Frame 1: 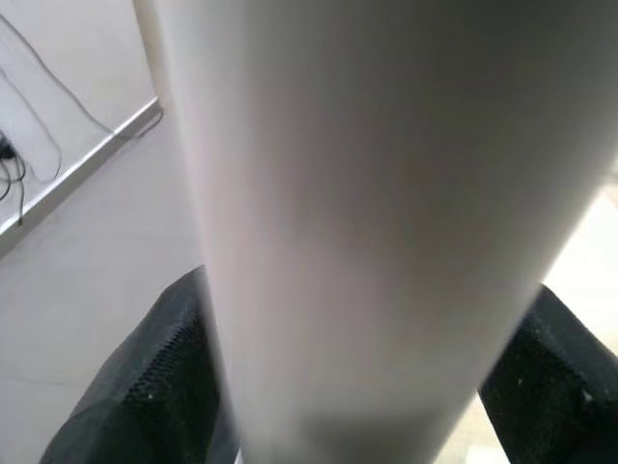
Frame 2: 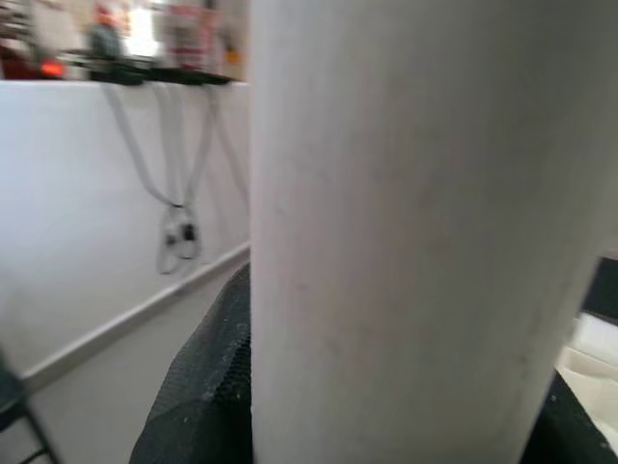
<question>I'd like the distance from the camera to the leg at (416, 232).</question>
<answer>Approximately 55 millimetres.</answer>
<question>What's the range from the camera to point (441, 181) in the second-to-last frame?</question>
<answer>55 millimetres from the camera.</answer>
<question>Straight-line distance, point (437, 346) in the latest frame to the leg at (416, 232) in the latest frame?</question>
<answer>I get 19 millimetres.</answer>
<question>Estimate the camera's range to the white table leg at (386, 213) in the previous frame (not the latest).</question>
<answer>I'd estimate 57 millimetres.</answer>
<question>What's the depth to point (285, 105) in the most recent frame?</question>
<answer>That's 57 millimetres.</answer>
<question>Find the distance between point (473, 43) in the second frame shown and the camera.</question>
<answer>49 millimetres or so.</answer>
